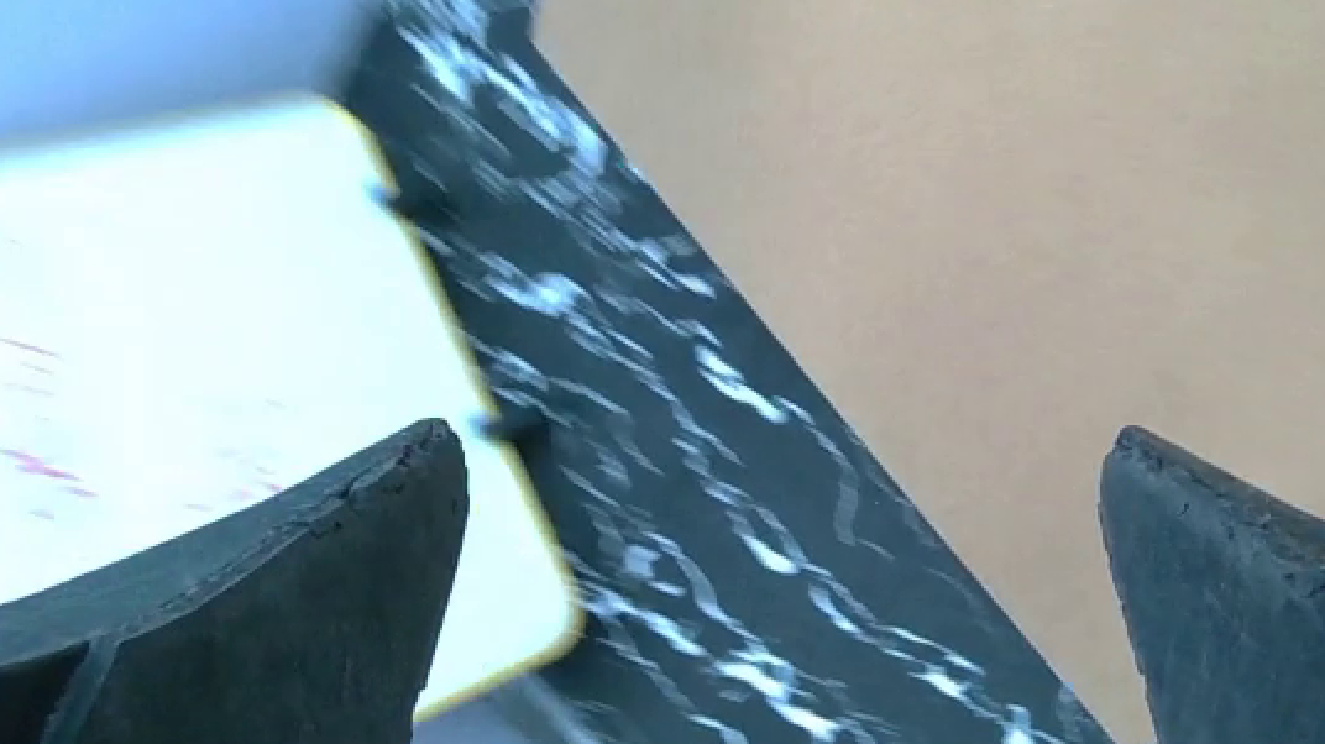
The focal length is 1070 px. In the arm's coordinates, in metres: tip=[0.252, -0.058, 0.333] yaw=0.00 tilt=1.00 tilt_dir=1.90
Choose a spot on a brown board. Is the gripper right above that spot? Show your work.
Brown board: at (1242, 119)
Where the gripper would land: (1073, 403)
Gap right in the picture ≈ 0.051 m
Gap up in the picture ≈ 0.069 m
Picture right, in the arm's axes = (cos(yaw), sin(yaw)) = (cos(0.00), sin(0.00)) = (1.000, 0.000)
Picture up, in the arm's axes = (-sin(yaw), cos(yaw)) = (0.000, 1.000)
Move = gap right × picture right + gap up × picture up = 0.051 × (1.000, 0.000) + 0.069 × (0.000, 1.000) = (0.051, 0.069) m
Target = tip + move = (0.252, -0.058) + (0.051, 0.069) = (0.303, 0.011) m
Distance to move = √(0.051² + 0.069²) = 0.086 m
Lined up (within 0.02 m)? 0.086 ≥ 0.02, so no
